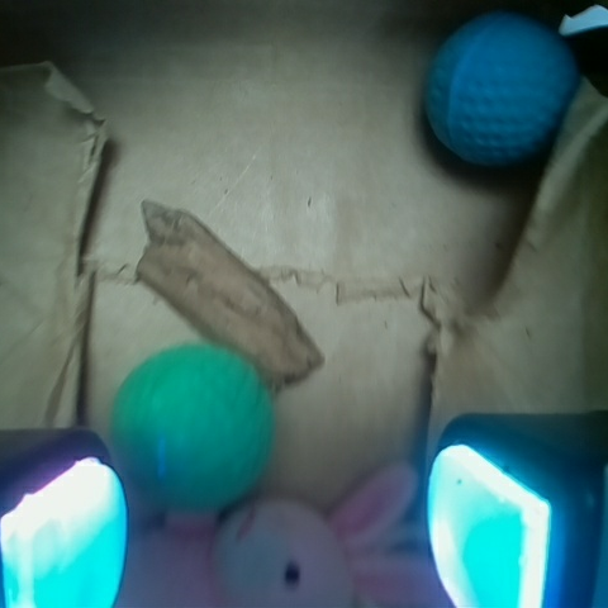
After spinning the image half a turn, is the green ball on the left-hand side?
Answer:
No
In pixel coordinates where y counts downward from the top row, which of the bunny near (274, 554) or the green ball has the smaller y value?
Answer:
The green ball
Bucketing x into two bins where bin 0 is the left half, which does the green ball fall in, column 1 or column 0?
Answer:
Column 0
